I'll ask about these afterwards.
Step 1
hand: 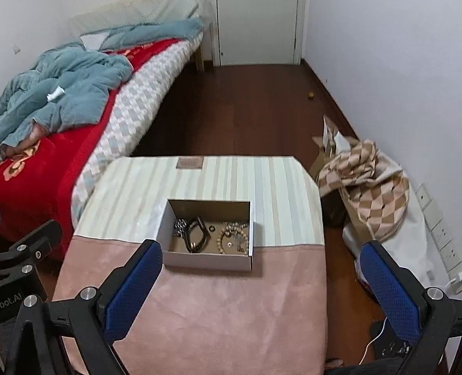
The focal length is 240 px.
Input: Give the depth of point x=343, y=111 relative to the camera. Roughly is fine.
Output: The scene depth at point x=343, y=111 is 144 cm.
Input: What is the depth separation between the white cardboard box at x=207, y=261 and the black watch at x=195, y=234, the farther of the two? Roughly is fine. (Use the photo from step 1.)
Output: Depth-wise, the black watch at x=195, y=234 exceeds the white cardboard box at x=207, y=261 by 9 cm.
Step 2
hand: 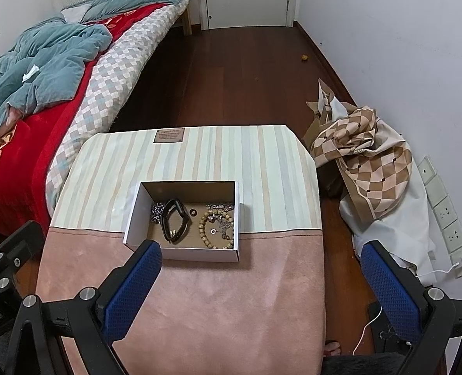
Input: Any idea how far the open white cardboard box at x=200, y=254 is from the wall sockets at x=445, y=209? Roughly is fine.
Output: The 3D distance between the open white cardboard box at x=200, y=254 and the wall sockets at x=445, y=209 comes to 77 cm.
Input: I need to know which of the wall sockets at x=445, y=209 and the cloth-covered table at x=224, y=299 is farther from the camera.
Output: Seen from the camera, of the wall sockets at x=445, y=209 and the cloth-covered table at x=224, y=299 the further one is the wall sockets.
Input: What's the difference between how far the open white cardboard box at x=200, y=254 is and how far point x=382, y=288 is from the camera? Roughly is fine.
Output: The open white cardboard box at x=200, y=254 is farther from the camera than point x=382, y=288 by 28 cm.
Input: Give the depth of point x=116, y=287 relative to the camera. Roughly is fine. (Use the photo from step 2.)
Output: The z-distance from the camera to point x=116, y=287 is 8 cm.
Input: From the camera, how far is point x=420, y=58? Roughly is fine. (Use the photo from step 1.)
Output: Relative to the camera, point x=420, y=58 sits at a depth of 59 cm.
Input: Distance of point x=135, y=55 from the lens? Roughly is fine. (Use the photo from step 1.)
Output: The scene depth at point x=135, y=55 is 137 cm.
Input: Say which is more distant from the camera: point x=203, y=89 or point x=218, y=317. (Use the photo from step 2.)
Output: Of point x=203, y=89 and point x=218, y=317, the one with the larger depth is point x=203, y=89.
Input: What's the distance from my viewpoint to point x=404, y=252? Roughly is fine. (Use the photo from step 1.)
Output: Looking through the camera, point x=404, y=252 is about 66 cm away.
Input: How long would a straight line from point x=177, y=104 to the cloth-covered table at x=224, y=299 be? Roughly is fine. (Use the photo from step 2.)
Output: Straight-line distance, point x=177, y=104 to the cloth-covered table at x=224, y=299: 125 cm.
